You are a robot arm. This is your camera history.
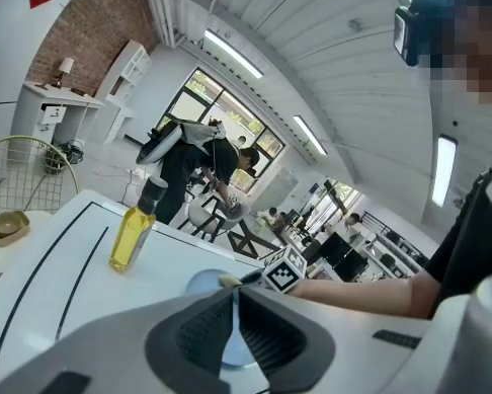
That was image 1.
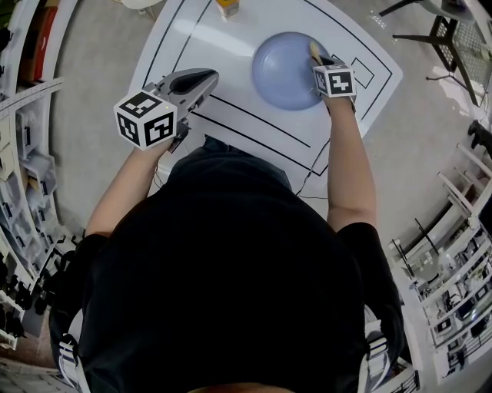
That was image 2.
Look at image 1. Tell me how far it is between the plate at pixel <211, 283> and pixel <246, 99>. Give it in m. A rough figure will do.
4.4 meters
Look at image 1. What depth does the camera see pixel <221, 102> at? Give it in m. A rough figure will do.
3.7 meters
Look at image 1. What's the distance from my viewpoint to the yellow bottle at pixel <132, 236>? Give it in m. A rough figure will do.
0.2 meters
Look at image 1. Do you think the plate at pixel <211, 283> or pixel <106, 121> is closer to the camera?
the plate at pixel <211, 283>
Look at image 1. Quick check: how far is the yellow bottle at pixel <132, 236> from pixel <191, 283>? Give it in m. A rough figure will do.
0.2 meters
